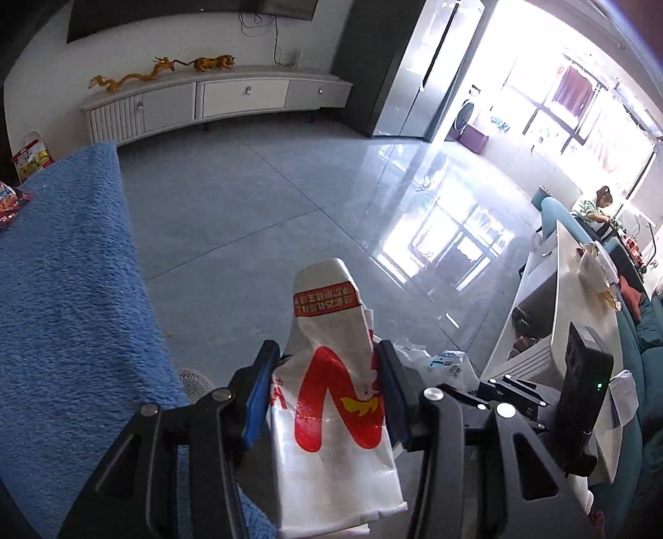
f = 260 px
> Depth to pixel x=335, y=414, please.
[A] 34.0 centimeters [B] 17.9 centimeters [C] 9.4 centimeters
C
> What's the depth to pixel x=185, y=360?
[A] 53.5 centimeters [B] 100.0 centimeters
A
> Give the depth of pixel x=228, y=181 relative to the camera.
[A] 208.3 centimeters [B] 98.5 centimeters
B
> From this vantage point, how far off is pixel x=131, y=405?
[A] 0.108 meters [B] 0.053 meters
A
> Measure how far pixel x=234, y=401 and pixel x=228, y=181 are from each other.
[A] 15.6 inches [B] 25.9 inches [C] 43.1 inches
C
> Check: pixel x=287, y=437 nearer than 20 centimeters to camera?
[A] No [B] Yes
B
